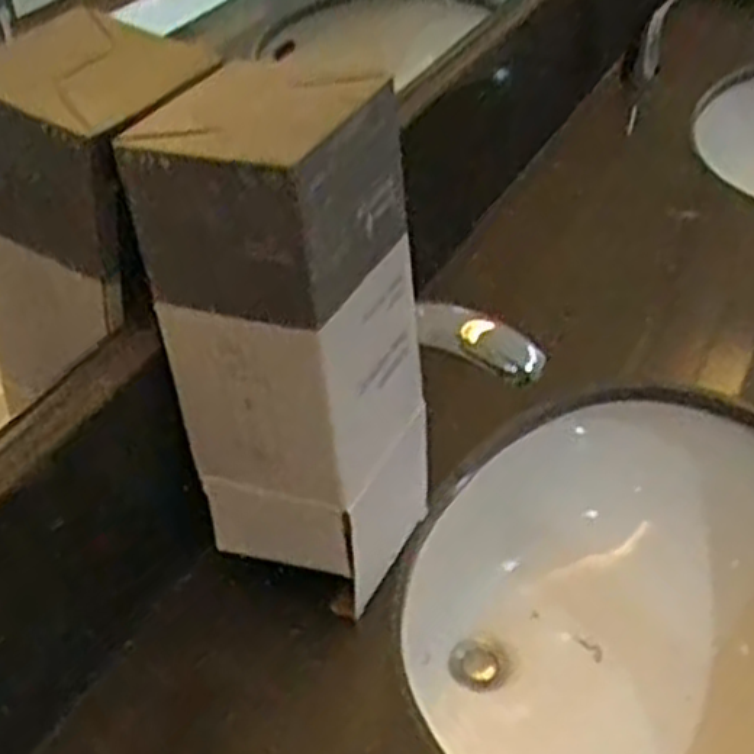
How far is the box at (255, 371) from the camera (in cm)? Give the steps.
Opposite edges: (308, 69), (357, 617)
Actual span ≈ 34.5 cm
Apparent span = √((357 − 308)² + (617 − 69)²) = 550 px
Focal length ≈ 1070 px
Distance from the camera = focal length × actual span ÷ apparent span = 1070 × 34.5 ÷ 550 = 67.1 cm
